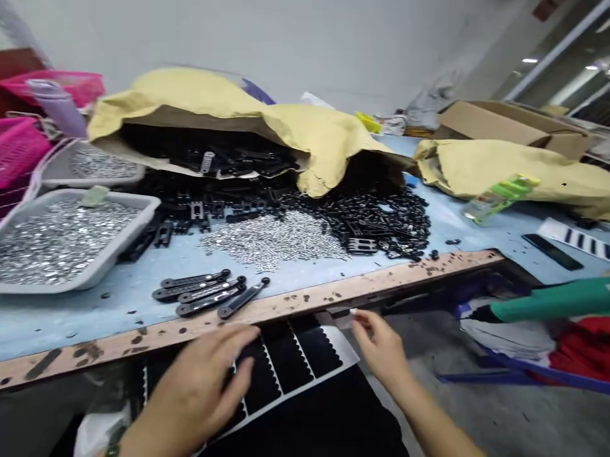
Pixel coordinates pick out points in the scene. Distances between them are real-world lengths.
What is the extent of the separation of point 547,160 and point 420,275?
0.83 meters

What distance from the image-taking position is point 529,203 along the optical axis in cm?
69.0

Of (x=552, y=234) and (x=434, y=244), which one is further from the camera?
(x=552, y=234)

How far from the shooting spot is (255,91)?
1139mm

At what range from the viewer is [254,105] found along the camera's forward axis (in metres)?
0.57

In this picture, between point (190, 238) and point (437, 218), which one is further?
point (437, 218)

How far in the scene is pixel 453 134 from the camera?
3.724ft

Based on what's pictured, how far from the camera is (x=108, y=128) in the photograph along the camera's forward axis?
356mm

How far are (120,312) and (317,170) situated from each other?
21.87 inches

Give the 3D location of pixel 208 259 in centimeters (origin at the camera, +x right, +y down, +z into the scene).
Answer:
(-18.2, 7.7, 38.1)

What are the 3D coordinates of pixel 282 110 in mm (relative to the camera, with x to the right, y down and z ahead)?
(-68, -481, 615)

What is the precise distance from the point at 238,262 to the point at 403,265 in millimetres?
360

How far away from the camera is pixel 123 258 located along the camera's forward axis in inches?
13.53

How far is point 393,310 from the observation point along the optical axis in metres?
1.03

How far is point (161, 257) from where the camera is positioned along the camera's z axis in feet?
1.20

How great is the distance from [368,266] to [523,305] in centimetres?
23.1

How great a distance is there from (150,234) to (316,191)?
1.254 ft

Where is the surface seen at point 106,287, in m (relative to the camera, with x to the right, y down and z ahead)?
(-0.305, 0.121, 0.310)

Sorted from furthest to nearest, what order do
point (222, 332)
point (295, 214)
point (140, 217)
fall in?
point (295, 214)
point (140, 217)
point (222, 332)

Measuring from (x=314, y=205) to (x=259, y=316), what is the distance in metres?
0.38

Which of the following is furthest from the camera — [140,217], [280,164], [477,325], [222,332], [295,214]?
[477,325]

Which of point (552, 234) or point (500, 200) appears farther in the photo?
point (552, 234)

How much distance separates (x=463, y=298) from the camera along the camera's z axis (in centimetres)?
70.9
